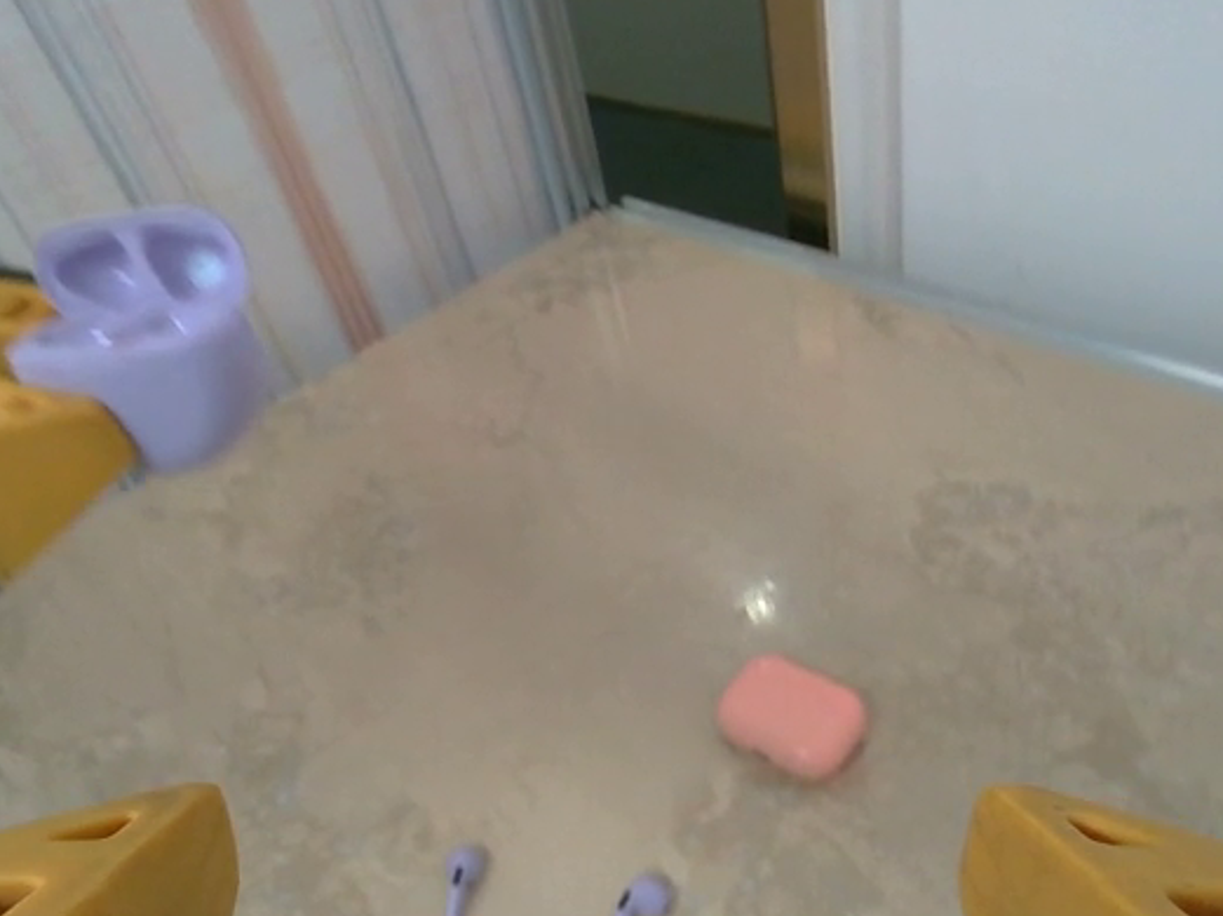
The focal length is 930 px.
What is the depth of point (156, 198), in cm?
67.6
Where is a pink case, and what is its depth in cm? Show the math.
Location: (780, 710)
Edges: (730, 686), (854, 748)
Span in pixels = √((854 - 730)² + (748 - 686)²) = 139 px
Physical span ≈ 5.8 cm
Distance from the camera = focal length · physical span / span in pixels = 930 · 5.8 / 139 = 38.8 cm
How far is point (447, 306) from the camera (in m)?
0.778
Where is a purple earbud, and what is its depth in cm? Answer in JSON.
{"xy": [651, 893], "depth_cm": 35.9}
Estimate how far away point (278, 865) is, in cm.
41.6
